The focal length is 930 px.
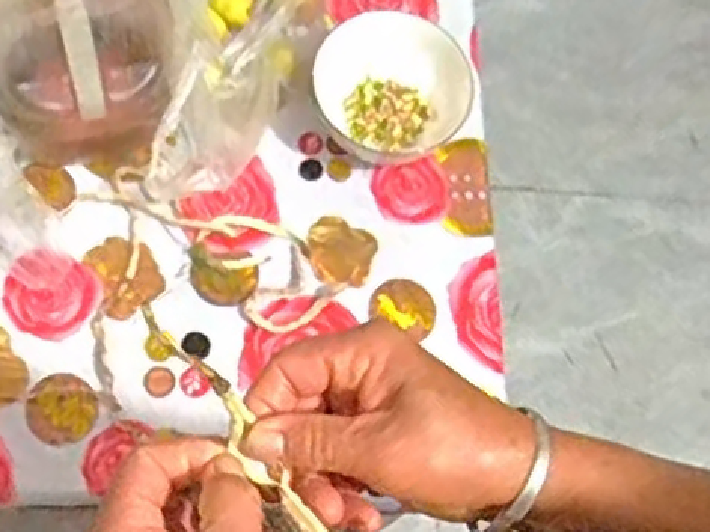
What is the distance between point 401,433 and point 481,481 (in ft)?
0.115

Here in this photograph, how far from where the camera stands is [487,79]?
1.515 m

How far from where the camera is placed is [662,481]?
1.199 feet

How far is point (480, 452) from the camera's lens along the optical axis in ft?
1.149

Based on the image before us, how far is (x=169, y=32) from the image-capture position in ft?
2.566

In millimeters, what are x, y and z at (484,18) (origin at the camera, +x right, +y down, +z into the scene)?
(191, -372, 1530)

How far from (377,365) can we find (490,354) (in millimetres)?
482

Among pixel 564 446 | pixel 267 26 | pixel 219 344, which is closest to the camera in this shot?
pixel 564 446

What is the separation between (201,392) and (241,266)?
120 millimetres

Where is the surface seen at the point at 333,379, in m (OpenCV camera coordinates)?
(-0.009, 0.045, 0.363)

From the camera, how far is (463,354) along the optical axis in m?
0.824

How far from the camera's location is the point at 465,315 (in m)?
0.837

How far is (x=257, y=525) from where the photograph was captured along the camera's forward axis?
325mm

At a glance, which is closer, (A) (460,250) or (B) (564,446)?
(B) (564,446)

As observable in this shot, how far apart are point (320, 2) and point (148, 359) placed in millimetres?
385

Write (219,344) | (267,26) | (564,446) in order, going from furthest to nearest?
(267,26) > (219,344) > (564,446)

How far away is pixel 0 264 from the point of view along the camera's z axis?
0.792m

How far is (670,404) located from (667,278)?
196 mm

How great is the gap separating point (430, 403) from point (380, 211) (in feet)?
1.748

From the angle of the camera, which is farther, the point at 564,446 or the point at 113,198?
the point at 113,198

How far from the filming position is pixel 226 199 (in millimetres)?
857

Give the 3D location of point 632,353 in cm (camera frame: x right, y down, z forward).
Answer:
(39.5, 13.2, 139.7)
